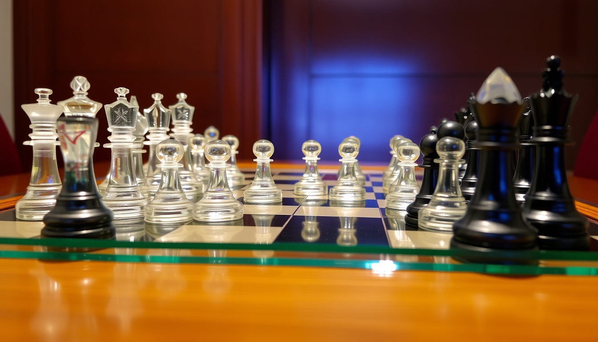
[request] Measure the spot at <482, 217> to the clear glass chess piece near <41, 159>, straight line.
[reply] 22.9 cm.
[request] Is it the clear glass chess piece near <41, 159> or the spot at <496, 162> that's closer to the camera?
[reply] The spot at <496, 162>.
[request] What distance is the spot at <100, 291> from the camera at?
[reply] 20.6 cm.
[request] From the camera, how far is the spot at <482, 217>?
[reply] 22.5 cm.
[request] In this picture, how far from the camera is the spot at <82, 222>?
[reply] 24.0 cm.
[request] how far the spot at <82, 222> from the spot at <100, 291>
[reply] 4.5 cm.
